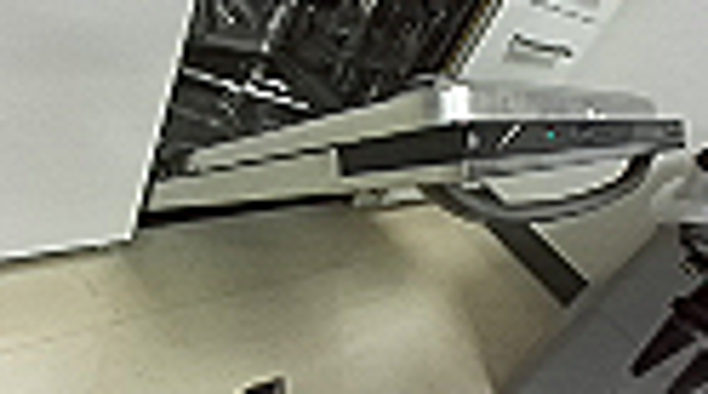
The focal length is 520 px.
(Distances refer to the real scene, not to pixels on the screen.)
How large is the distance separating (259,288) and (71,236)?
429 mm

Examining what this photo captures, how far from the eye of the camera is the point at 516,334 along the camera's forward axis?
4.428ft

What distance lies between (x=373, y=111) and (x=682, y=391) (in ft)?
1.462

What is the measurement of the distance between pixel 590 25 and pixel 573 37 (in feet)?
0.151

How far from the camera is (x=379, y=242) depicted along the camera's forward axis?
1.393m

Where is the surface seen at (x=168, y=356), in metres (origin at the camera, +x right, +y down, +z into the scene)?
(-0.316, 0.272, 0.898)

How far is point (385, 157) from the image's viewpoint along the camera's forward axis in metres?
0.439

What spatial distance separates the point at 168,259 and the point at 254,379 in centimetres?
29.8

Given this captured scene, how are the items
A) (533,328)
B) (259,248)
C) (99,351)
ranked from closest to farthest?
(99,351), (259,248), (533,328)

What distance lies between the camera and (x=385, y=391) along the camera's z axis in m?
1.035

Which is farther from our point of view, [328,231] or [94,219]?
[328,231]

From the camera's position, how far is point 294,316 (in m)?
1.077

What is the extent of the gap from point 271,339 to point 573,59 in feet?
2.817

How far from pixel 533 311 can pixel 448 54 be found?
34.28 inches

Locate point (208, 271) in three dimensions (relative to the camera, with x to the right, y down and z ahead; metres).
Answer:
(-0.297, 0.151, 1.071)

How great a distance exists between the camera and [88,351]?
0.850 meters

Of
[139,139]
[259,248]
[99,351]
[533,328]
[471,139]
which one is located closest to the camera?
[471,139]

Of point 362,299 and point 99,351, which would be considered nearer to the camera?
point 99,351

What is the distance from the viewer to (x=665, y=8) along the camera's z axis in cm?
119.7

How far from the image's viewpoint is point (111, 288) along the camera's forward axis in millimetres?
949

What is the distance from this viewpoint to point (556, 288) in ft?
5.099

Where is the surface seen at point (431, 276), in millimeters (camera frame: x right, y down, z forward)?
(203, 210, 1376)

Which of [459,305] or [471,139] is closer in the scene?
[471,139]
